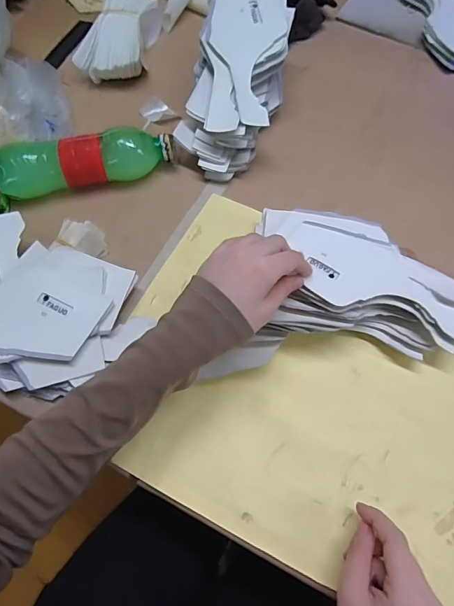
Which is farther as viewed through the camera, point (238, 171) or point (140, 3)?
point (140, 3)

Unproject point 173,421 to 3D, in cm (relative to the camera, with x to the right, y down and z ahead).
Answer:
(-5.1, 11.4, 38.6)

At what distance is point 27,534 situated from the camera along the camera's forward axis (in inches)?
11.78

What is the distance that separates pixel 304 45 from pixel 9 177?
17.61 inches

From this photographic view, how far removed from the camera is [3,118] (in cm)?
47.0

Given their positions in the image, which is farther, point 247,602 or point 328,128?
point 328,128

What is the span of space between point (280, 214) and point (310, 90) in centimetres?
24.9

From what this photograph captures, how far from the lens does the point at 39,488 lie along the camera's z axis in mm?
294

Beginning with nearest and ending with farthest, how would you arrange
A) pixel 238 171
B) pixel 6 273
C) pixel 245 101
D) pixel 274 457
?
pixel 274 457
pixel 6 273
pixel 245 101
pixel 238 171

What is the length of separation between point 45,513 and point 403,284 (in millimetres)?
363

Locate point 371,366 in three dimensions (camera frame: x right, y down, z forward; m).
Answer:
(0.145, 0.064, 0.397)

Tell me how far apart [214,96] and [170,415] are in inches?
13.70

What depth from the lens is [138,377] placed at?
29.6 cm

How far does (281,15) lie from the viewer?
1.579ft

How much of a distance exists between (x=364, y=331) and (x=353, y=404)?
2.91 inches

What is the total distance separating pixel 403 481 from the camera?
357 millimetres

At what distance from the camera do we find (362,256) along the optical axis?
0.394 metres

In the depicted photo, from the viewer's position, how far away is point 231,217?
47.7 cm

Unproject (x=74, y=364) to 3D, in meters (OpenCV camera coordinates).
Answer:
(-0.144, 0.059, 0.385)

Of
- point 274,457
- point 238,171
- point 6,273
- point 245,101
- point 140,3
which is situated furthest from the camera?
point 140,3

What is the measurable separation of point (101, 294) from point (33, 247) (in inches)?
3.41

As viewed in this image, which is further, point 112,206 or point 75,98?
point 75,98

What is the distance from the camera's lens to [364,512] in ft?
1.054
